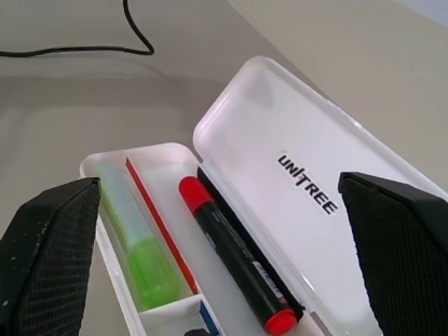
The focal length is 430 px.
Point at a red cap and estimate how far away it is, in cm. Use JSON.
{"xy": [191, 189], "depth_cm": 31.6}
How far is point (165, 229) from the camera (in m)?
0.292
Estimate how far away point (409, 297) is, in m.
0.072
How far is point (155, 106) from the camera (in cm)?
43.5
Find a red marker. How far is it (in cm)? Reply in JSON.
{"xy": [269, 304], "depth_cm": 23.7}
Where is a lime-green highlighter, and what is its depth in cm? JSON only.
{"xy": [155, 281], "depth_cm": 25.3}
